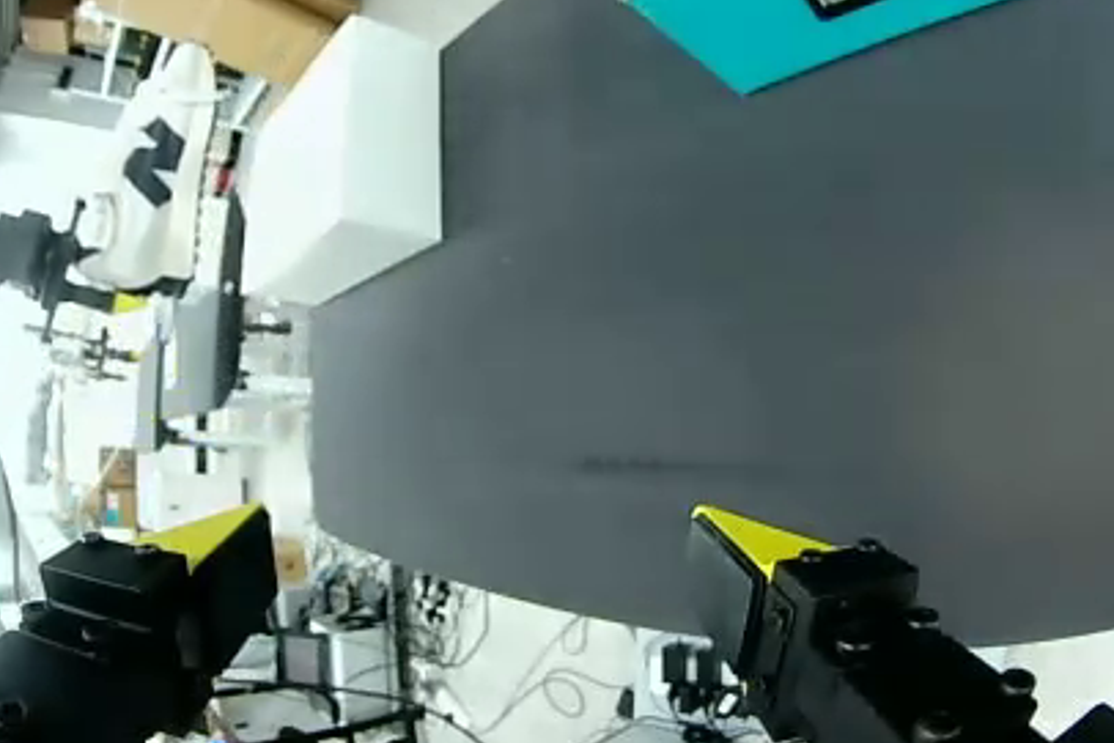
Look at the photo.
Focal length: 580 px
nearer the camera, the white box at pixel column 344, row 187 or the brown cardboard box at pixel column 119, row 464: white box
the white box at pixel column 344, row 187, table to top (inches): 5.6
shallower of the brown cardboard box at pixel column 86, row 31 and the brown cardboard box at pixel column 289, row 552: brown cardboard box at pixel column 289, row 552
